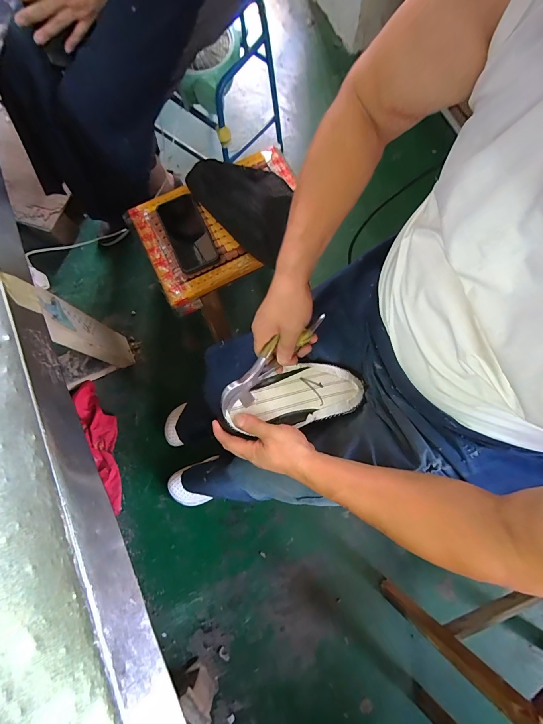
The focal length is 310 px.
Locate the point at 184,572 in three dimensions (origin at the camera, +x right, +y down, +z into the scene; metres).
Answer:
(-0.261, 0.630, 0.940)

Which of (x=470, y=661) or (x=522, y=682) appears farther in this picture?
(x=522, y=682)

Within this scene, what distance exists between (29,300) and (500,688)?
3.126 feet

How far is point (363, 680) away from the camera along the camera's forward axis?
0.921m

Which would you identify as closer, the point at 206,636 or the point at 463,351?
the point at 463,351

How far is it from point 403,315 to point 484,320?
0.093m

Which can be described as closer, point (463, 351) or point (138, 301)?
point (463, 351)

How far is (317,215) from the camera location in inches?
14.59

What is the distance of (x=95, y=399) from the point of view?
3.332 feet

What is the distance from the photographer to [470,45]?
0.759 ft

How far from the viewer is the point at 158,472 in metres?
1.005

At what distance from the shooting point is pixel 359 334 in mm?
486

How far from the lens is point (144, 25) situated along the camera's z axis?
634 mm

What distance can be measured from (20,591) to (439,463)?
0.486 m

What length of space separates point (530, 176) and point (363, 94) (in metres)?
0.206

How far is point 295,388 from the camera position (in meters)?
0.466

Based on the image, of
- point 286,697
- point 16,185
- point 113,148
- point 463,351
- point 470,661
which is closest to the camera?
point 463,351

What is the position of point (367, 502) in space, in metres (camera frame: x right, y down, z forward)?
(0.111, 0.161, 0.361)

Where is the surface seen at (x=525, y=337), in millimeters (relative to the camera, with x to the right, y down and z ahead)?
(196, -19, 243)

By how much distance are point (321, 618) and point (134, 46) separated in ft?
4.809

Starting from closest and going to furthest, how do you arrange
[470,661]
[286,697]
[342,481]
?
[342,481]
[470,661]
[286,697]

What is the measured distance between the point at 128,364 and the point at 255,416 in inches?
28.95

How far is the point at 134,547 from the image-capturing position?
94.5 cm
